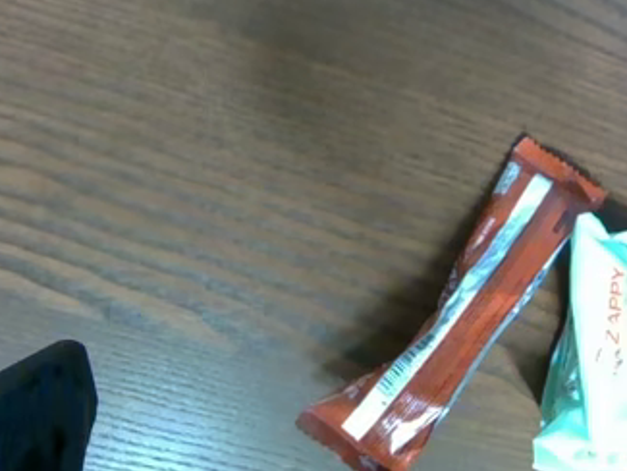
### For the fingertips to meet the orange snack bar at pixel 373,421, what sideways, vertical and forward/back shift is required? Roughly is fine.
Left: 1 centimeter, down: 14 centimeters, forward: 11 centimeters

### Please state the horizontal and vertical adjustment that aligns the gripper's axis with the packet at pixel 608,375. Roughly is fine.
Right: 9 centimeters, down: 13 centimeters

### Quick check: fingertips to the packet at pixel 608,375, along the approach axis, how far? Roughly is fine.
13 centimeters

